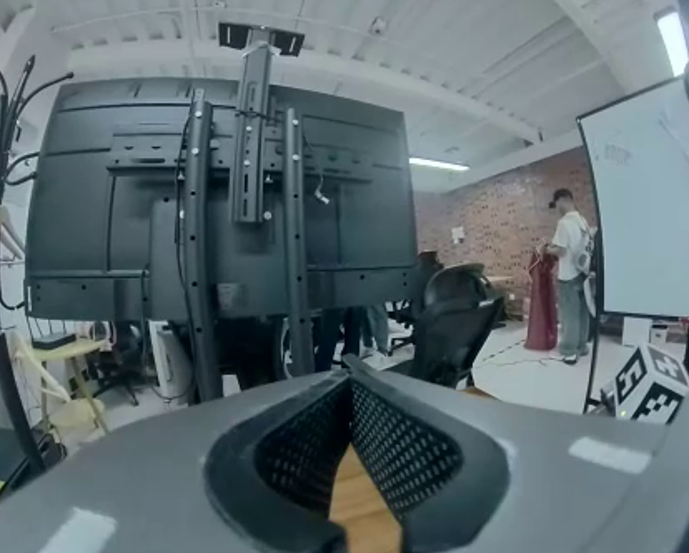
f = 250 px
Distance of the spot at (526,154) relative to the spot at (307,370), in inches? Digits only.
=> 155.3
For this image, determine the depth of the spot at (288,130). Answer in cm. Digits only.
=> 50.9
